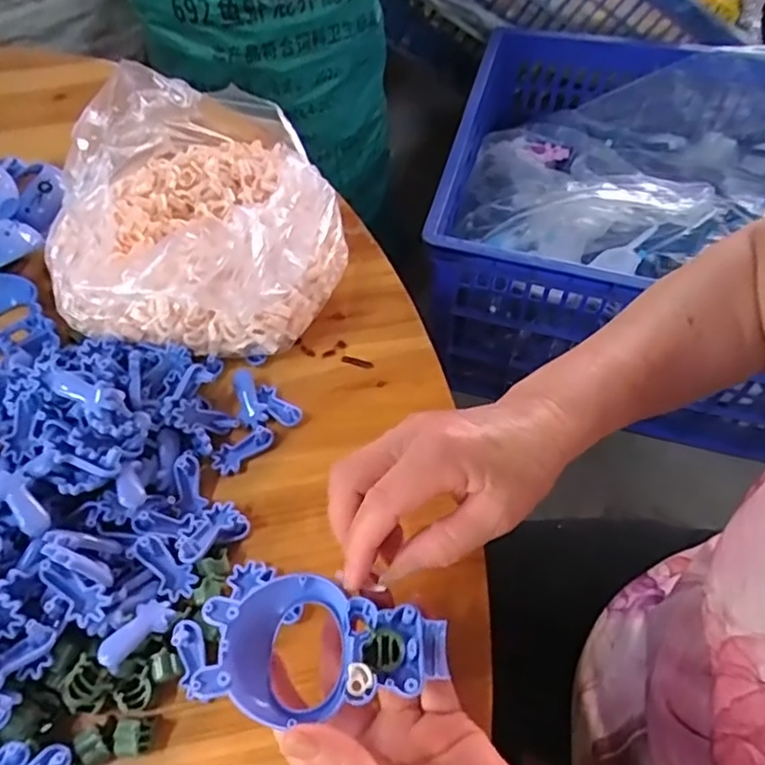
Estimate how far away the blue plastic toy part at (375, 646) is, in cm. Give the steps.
Edge pixels: (191, 682), (447, 622)
True size ≈ 11.3 cm
Apparent size = √((447 − 191)² + (682 − 622)²) = 263 px
Focal length ≈ 610 px
Distance = focal length × true size / apparent size = 610 × 11.3 / 263 = 26.2 cm
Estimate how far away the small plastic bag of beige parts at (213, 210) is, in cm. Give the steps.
Edge pixels: (44, 247), (347, 246)
True size ≈ 21.0 cm
Apparent size = √((347 − 44)² + (247 − 246)²) = 303 px
Distance = focal length × true size / apparent size = 610 × 21.0 / 303 = 42.3 cm
